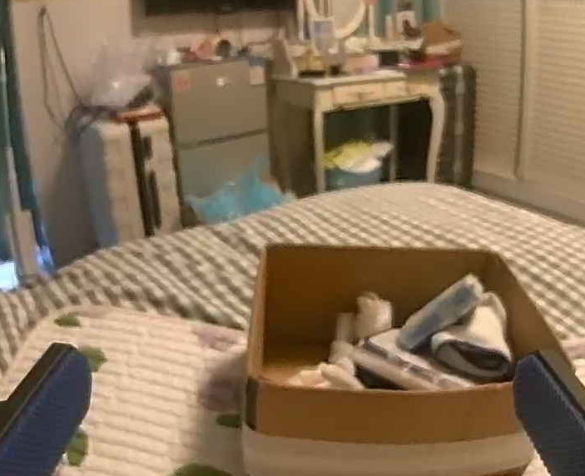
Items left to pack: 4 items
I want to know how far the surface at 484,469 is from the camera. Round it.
1 ft

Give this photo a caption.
A box of assorted items sits on a bed in a cluttered bedroom.

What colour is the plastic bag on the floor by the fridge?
The plastic bag is light blue.

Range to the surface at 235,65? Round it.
6 ft

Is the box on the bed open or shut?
Open

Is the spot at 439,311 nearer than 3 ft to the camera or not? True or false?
true

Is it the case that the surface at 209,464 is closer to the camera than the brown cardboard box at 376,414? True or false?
false

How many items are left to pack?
4 items

